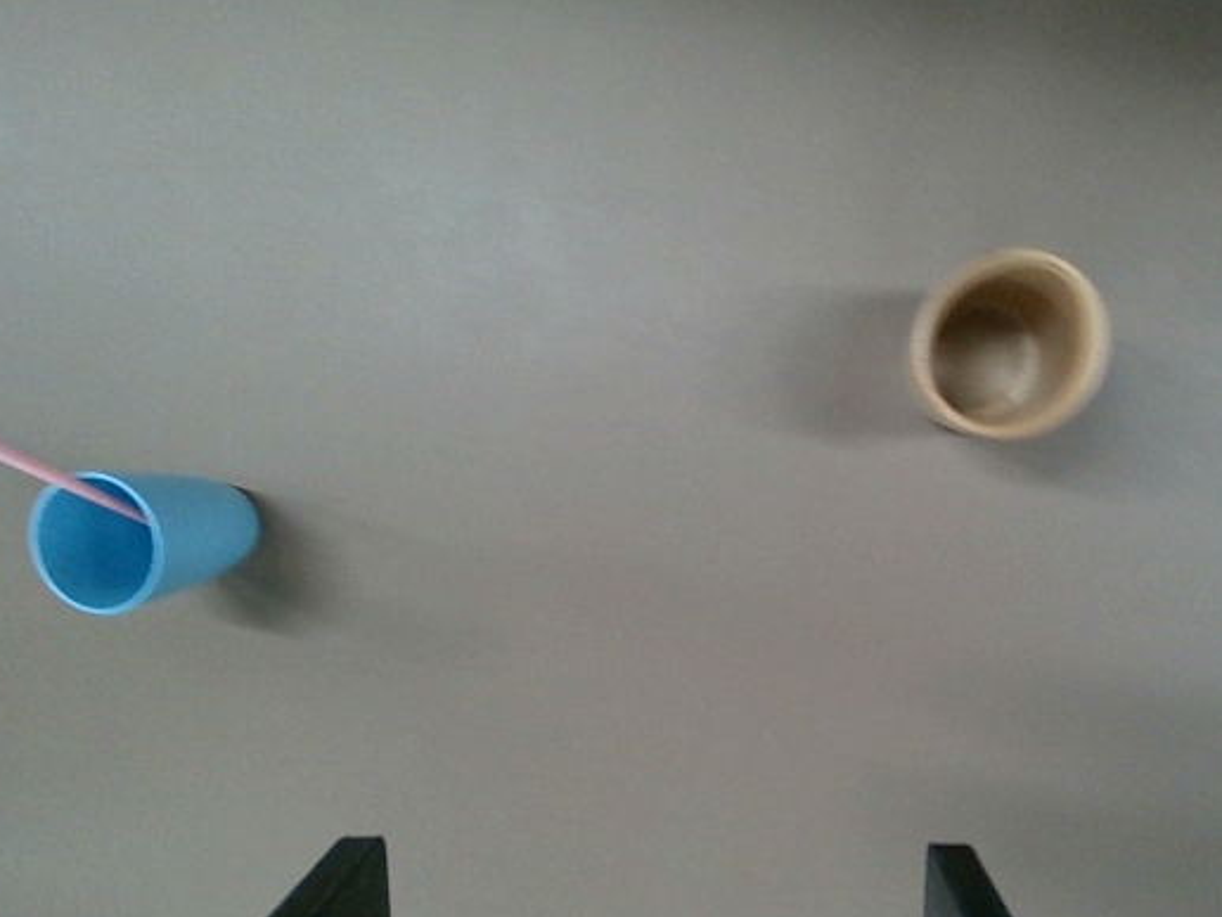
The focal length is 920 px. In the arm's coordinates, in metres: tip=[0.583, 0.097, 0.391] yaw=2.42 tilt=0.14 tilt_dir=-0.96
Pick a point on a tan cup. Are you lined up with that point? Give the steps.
Tan cup: pixel (1012, 337)
Spot straight below the gripper: (793, 575)
Error right in the picture: about 0.123 m
Error up in the picture: about 0.135 m
Picture right, in the arm's axes = (cos(yaw), sin(yaw)) = (cos(2.42), sin(2.42)) = (-0.751, 0.661)
Picture up, in the arm's axes = (-sin(yaw), cos(yaw)) = (-0.661, -0.751)
Move = error right * picture right + error up * picture up = 0.123 * (-0.751, 0.661) + 0.135 * (-0.661, -0.751) = (-0.182, -0.020) m
Target = tip + move = (0.583, 0.097) + (-0.182, -0.020) = (0.401, 0.077) m
Length of the move = sqrt((-0.182)^2 + (-0.020)^2) = 0.183 m
Lined up (within 0.02 m)? 0.183 >= 0.02, so no
